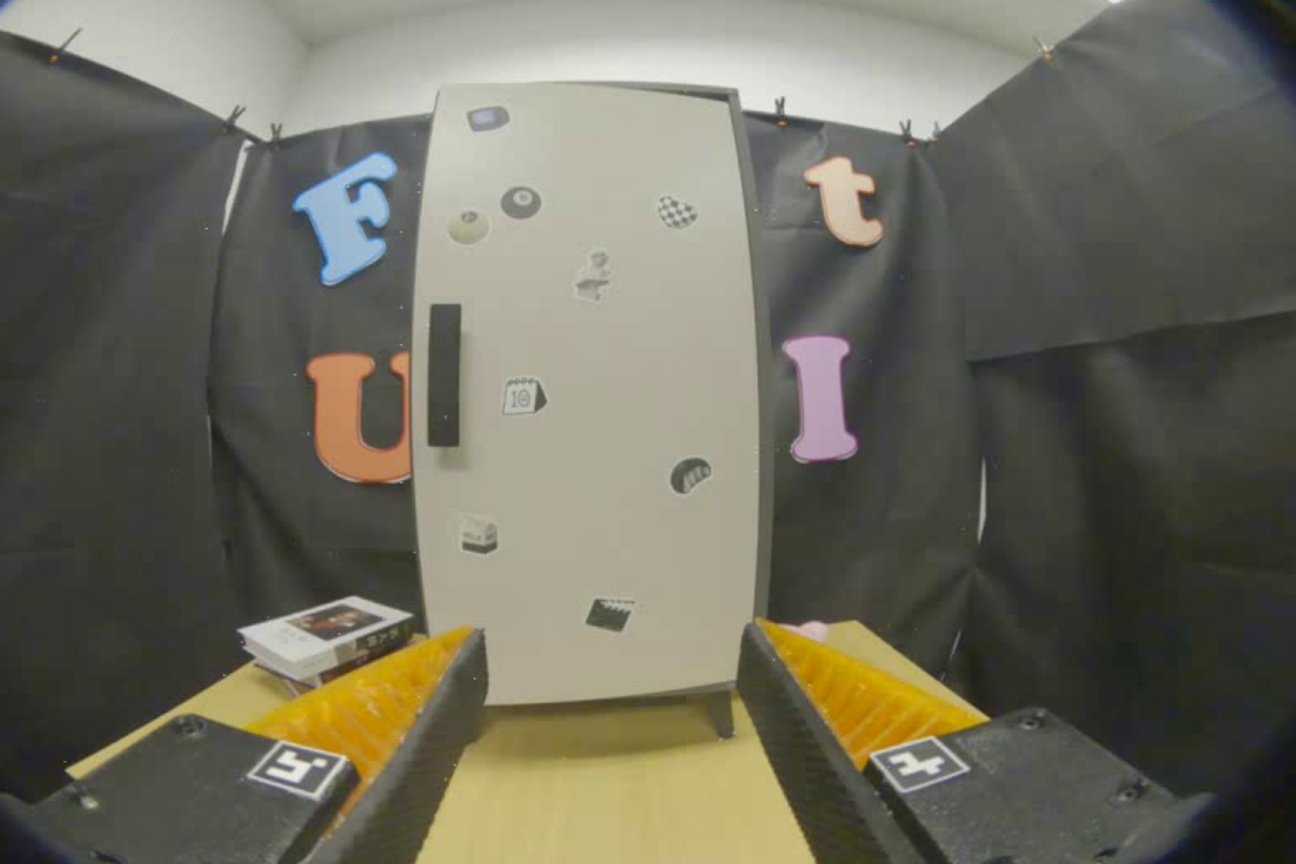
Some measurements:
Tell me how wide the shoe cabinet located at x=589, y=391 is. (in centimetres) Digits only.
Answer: 34.6
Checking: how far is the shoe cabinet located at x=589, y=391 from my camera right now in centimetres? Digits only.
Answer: 50.9
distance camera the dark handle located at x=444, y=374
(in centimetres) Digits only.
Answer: 48.6
